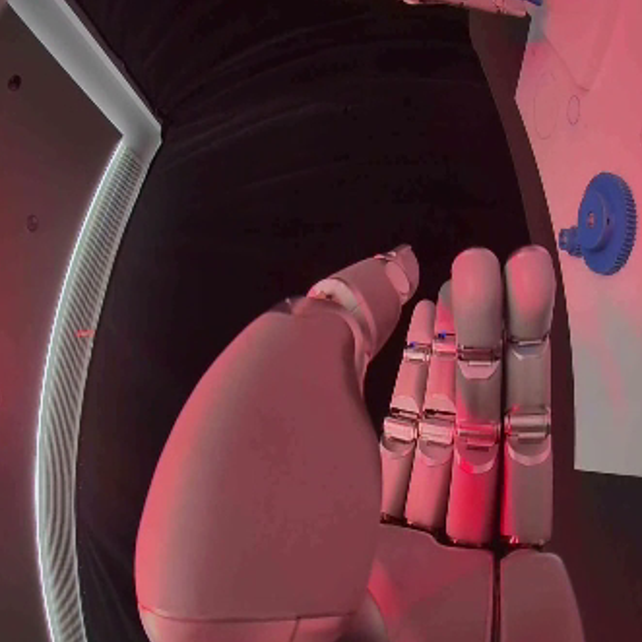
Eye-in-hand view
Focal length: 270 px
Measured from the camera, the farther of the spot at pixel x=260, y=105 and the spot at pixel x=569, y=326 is the spot at pixel x=260, y=105.
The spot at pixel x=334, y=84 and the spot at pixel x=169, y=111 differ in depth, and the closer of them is the spot at pixel x=334, y=84.
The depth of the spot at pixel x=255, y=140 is ninety-one centimetres.
